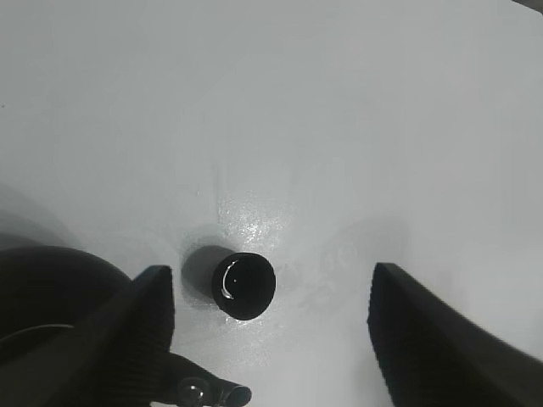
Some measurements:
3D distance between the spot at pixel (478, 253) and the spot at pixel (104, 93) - 43.6 centimetres
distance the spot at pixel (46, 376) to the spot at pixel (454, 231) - 47.5 centimetres
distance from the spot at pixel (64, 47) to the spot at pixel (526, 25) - 58.8 centimetres
